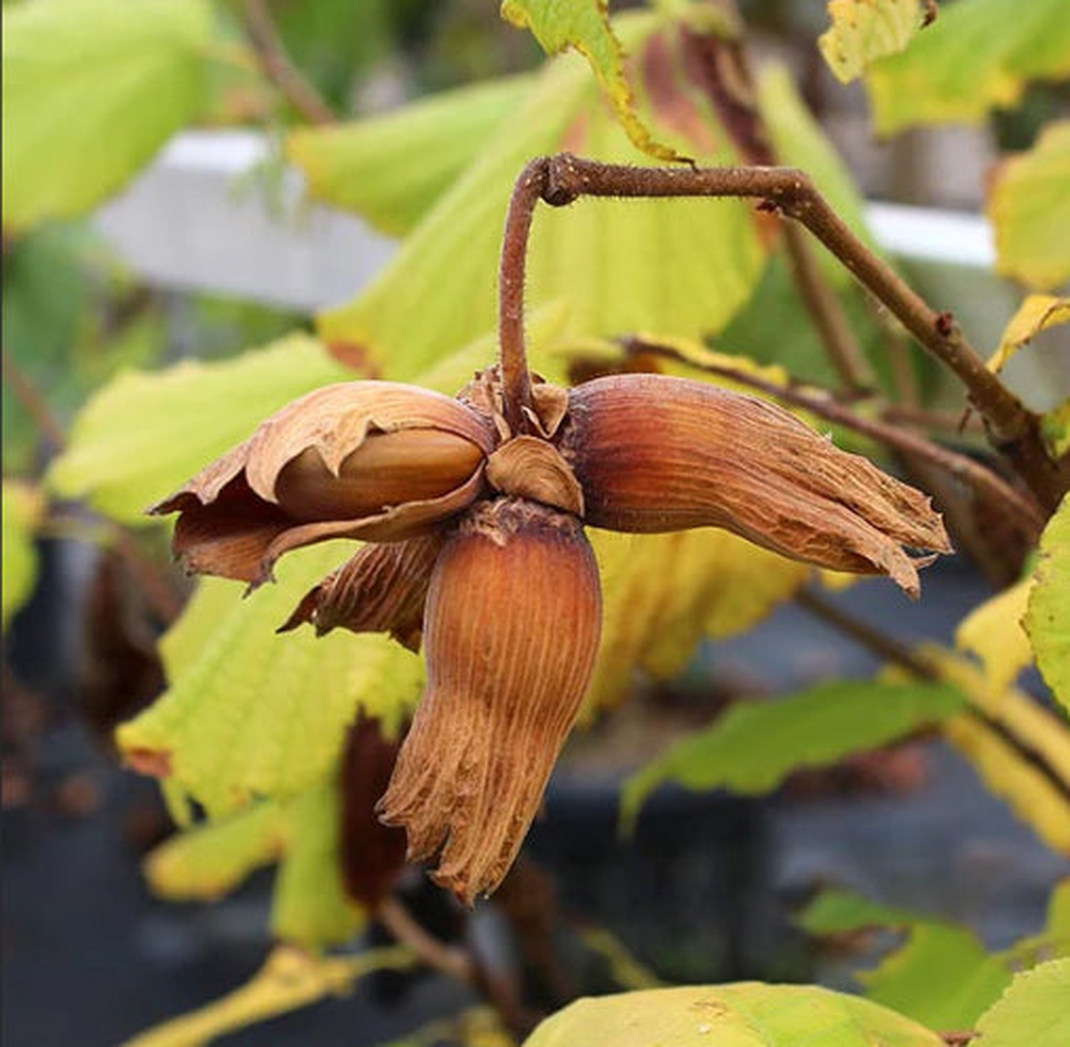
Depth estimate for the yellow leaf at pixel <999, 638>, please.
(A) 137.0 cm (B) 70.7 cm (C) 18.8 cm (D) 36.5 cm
(D) 36.5 cm
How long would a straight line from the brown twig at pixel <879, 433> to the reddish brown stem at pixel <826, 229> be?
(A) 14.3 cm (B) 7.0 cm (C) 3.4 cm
(B) 7.0 cm
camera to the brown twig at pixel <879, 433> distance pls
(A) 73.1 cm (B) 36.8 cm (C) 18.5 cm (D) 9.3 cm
(B) 36.8 cm
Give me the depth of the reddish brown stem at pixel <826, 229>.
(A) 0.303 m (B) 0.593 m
(A) 0.303 m
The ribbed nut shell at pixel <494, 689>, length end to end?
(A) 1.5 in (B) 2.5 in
(A) 1.5 in
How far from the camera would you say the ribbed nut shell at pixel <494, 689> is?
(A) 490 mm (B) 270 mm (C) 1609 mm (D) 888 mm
(B) 270 mm
